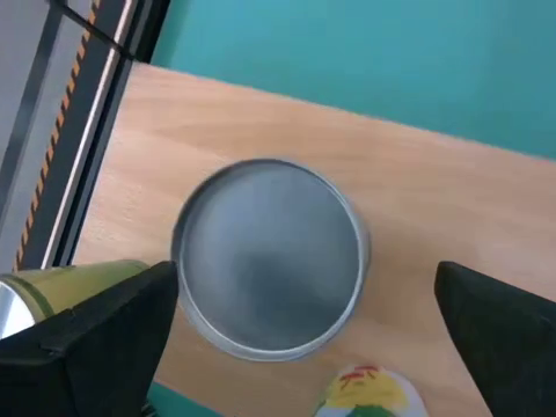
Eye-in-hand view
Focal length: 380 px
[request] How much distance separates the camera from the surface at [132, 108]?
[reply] I'd say 25.7 cm.
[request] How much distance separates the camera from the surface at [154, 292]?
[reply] I'd say 8.9 cm.
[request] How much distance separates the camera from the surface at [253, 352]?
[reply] I'd say 13.4 cm.
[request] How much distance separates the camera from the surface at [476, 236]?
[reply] I'd say 19.9 cm.
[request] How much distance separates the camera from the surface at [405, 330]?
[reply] I'd say 20.6 cm.
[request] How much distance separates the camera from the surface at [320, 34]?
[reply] I'd say 27.3 cm.
